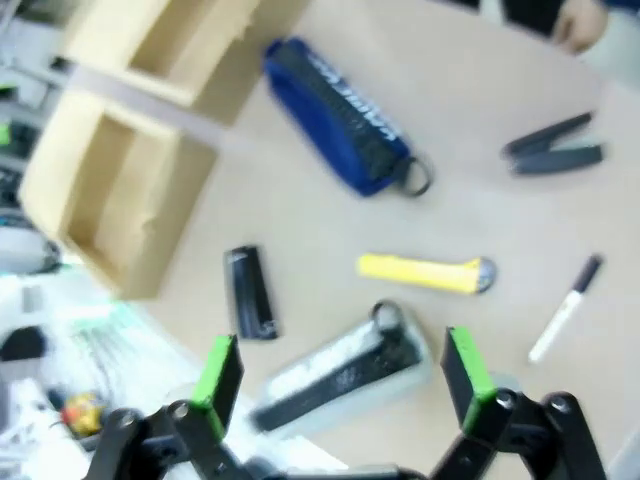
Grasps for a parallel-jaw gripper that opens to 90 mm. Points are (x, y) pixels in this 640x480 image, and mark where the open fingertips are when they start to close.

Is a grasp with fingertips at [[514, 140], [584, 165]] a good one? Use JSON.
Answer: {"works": false, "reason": "finger_hits_object"}

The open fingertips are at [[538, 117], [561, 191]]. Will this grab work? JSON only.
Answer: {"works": true}

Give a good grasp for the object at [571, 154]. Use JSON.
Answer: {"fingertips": [[542, 123], [563, 182]]}

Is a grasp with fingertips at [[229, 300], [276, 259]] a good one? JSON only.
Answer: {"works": true}

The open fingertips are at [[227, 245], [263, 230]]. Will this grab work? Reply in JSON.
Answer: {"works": false, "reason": "slips"}

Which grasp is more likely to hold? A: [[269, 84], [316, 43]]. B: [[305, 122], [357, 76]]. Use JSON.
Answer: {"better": "B", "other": "off_balance"}

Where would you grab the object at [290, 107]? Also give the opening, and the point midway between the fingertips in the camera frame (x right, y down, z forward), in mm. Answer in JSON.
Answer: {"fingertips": [[297, 140], [354, 90]], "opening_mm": 82, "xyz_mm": [7, -143, 373]}

